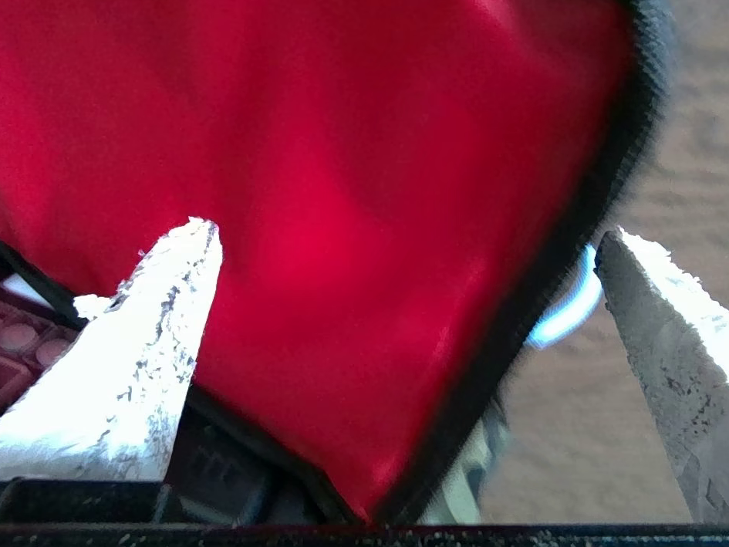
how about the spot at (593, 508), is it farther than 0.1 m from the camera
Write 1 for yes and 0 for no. 1
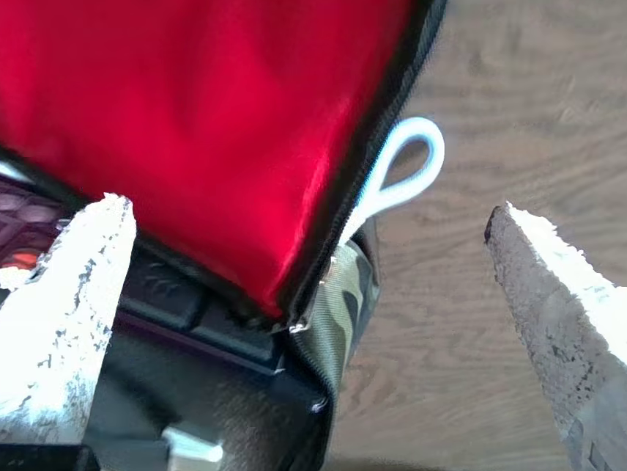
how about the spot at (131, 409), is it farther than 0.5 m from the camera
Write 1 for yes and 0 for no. 0
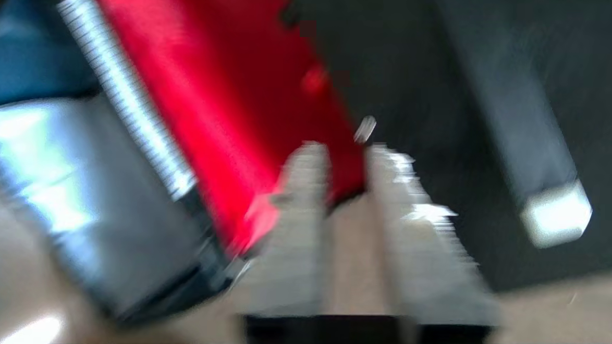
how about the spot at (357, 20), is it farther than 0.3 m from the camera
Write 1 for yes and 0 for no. 0
